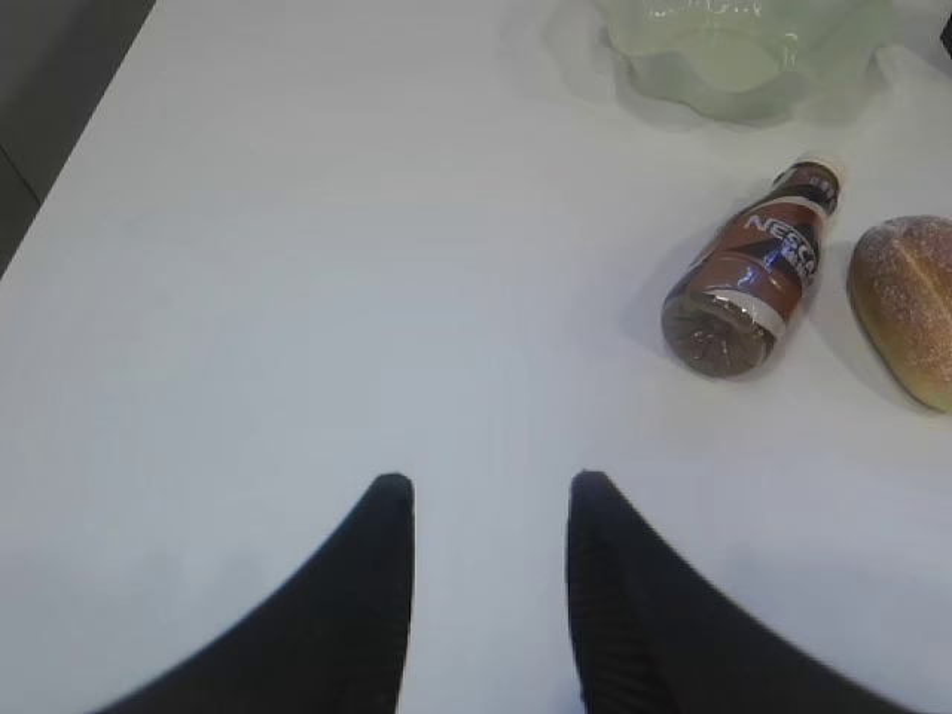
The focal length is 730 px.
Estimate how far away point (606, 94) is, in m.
0.543
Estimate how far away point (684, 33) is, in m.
0.587
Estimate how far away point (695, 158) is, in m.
0.500
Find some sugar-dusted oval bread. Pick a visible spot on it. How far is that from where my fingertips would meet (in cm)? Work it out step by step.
Where the fingertips would meet: at (490, 525), depth ≈ 12.0 cm
Sugar-dusted oval bread: at (911, 305), depth ≈ 36.3 cm
Ahead = object depth - fingertip depth = 36.3 - 12.0 = 24.3 cm
Right of the fingertips ≈ 21.1 cm
Down from the fingertips ≈ -4.5 cm
Distance = √(ahead² + right² + down²) = √(24.3² + 21.1² + (-4.5)²) = 32.5 cm
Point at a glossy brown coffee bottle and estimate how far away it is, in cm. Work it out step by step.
Pixel: (751, 268)
Edge pixels: (717, 235), (803, 302)
Span in the image = √((803 - 717)² + (302 - 235)²) = 109 px
Physical span ≈ 5.5 cm
Depth = focal length · physical span / span in the image = 730 · 5.5 / 109 = 36.8 cm
